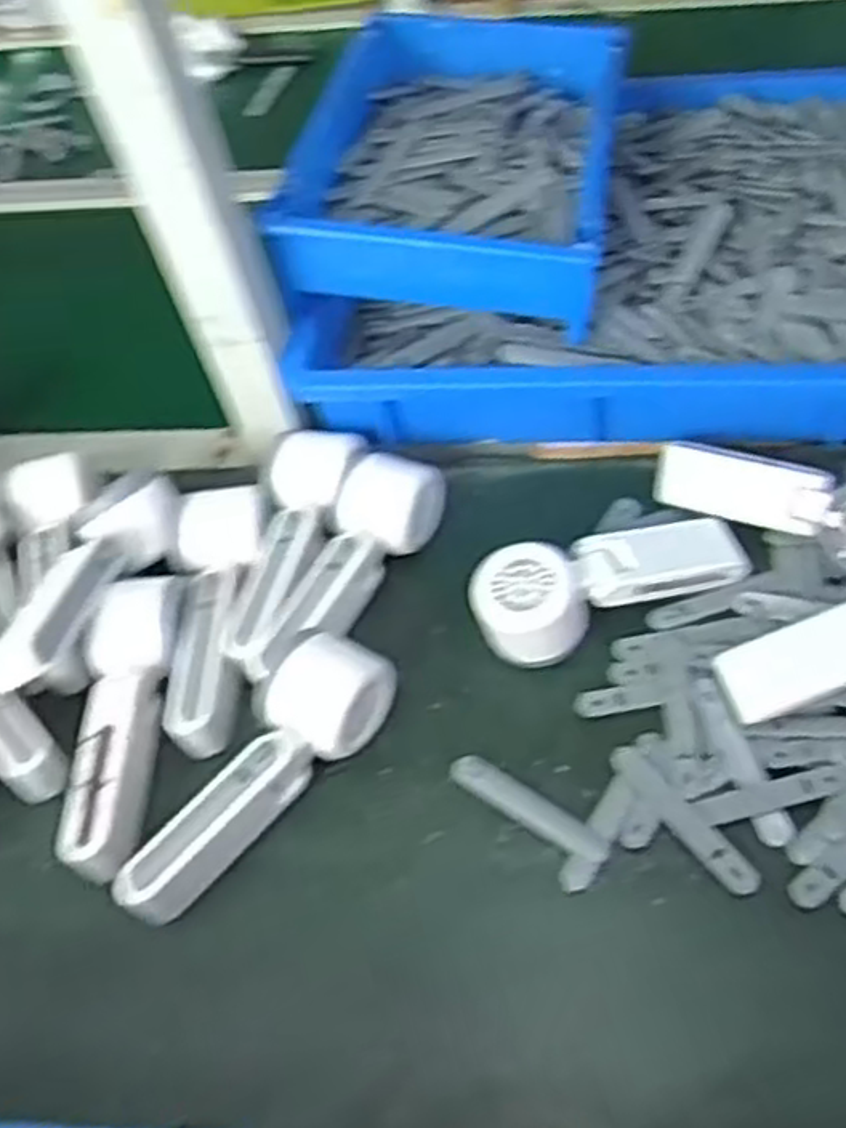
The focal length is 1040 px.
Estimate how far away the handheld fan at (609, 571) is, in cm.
62.4
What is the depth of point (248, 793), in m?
0.535
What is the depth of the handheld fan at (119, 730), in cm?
59.0
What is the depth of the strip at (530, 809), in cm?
56.3
